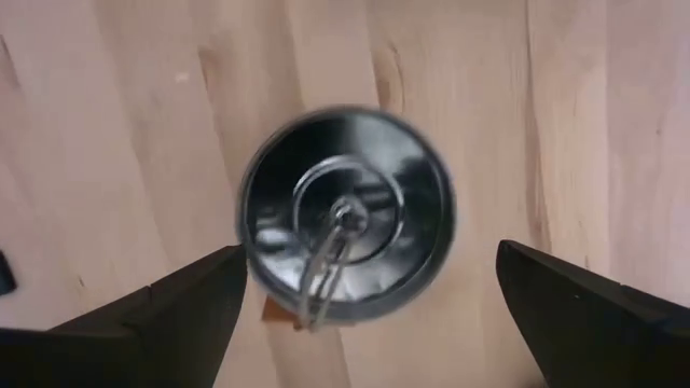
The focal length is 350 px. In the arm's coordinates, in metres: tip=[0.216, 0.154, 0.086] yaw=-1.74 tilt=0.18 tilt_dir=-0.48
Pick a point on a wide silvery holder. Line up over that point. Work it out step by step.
Wide silvery holder: at (346, 217)
Going straight down, the gripper lands at: (368, 238)
Error right in the picture ≈ -0.007 m
Error up in the picture ≈ 0.008 m
Picture right, in the arm's axes = (cos(yaw), sin(yaw)) = (cos(-1.74), sin(-1.74)) = (-0.168, -0.986)
Picture up, in the arm's axes = (-sin(yaw), cos(yaw)) = (0.986, -0.168)
Move = error right × picture right + error up × picture up = -0.007 × (-0.168, -0.986) + 0.008 × (0.986, -0.168) = (0.009, 0.006) m
Target = tip + move = (0.216, 0.154) + (0.009, 0.006) = (0.225, 0.160) m
Distance to move = √(0.009² + 0.006²) = 0.011 m
Lined up before the move (within 0.02 m)? 0.011 < 0.02, so yes
